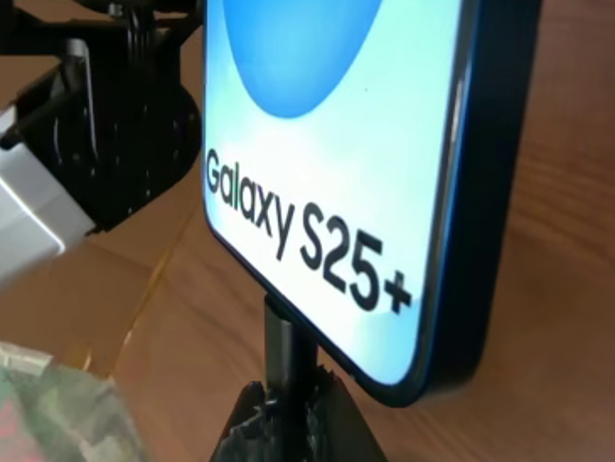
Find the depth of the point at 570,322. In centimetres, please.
39.9
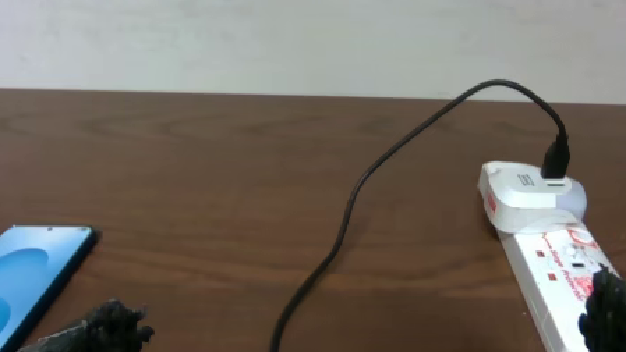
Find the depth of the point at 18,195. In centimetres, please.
43.4
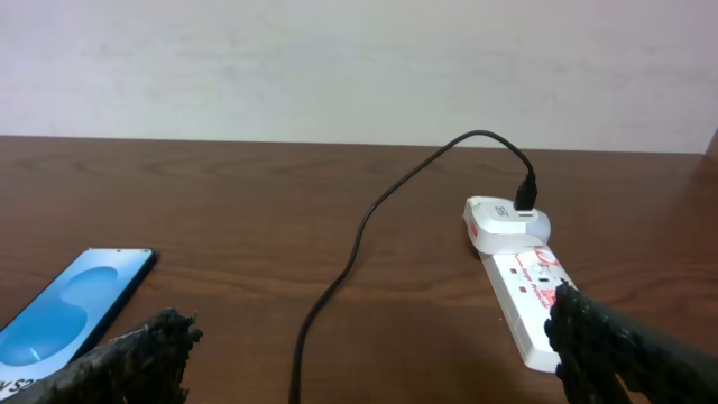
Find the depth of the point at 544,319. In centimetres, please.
27.3
